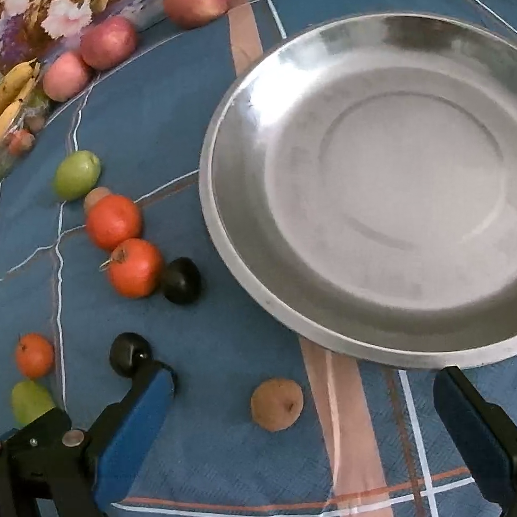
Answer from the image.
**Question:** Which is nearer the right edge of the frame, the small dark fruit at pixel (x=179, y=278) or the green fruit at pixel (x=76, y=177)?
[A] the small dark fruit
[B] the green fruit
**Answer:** A

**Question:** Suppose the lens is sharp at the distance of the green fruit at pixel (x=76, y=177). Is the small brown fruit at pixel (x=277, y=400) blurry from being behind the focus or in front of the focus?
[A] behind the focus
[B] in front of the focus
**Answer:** B

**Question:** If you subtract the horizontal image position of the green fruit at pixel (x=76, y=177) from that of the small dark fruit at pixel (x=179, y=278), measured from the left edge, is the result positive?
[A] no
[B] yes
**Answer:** B

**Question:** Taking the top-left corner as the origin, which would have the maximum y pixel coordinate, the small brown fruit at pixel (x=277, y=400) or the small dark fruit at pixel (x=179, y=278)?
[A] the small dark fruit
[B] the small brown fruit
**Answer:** B

